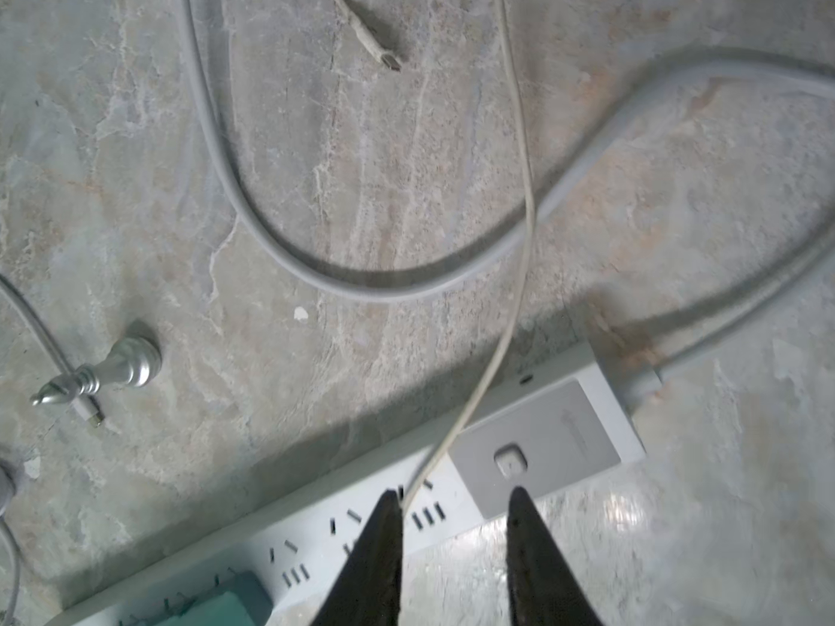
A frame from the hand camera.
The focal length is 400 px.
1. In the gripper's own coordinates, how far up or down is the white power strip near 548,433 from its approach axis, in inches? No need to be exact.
You'd move 2 in down.
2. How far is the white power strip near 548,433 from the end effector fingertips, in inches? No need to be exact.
Close to 4 in.
